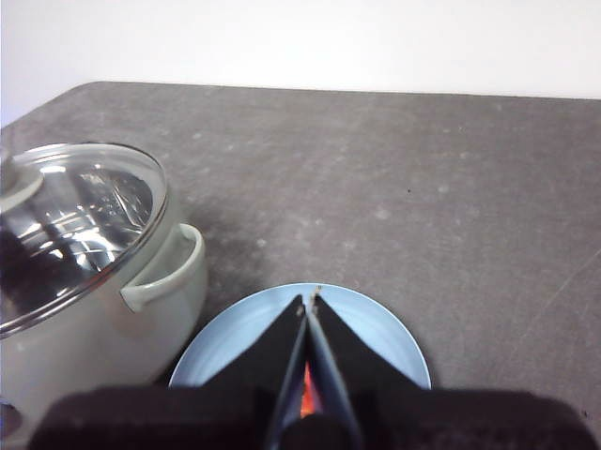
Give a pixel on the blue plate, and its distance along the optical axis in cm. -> (226, 342), 37.5 centimeters
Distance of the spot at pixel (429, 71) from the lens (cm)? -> Approx. 71.9 centimeters.
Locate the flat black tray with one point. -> This photo doesn't show any flat black tray.
